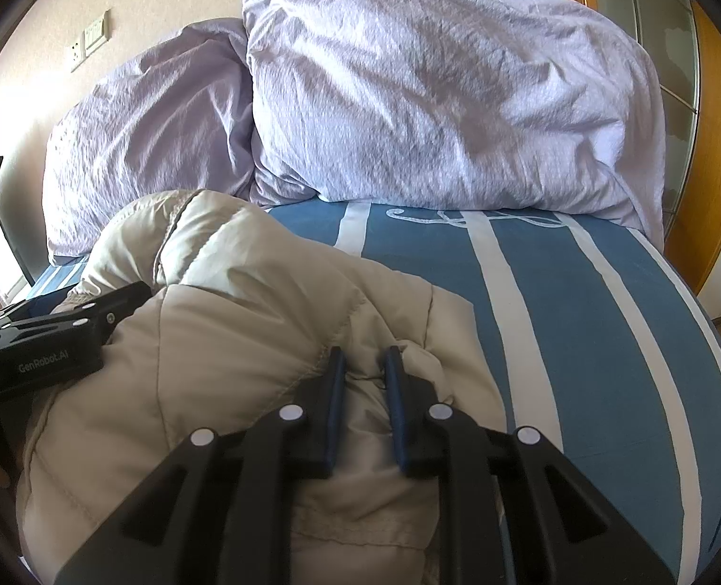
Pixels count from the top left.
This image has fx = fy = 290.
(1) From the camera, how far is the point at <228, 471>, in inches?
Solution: Approximately 2.4 in.
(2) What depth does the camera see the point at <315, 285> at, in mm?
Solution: Depth: 122 mm.
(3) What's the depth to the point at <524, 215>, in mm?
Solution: It's 294 mm away.
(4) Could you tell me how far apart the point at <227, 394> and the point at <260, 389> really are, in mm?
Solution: Straight line: 13 mm.
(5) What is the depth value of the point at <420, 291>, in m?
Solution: Around 0.148 m.
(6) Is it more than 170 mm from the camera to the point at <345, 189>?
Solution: yes
